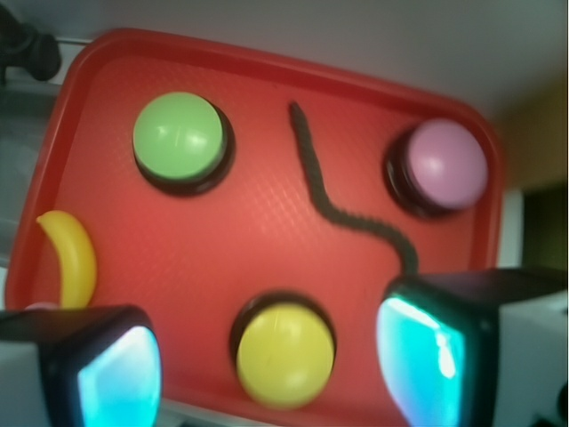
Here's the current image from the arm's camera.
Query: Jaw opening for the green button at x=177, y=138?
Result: The green button at x=177, y=138: about 7.1 cm.
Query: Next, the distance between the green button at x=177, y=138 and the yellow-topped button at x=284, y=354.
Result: It's about 18.2 cm.
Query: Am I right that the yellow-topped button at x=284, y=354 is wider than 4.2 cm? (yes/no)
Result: Yes.
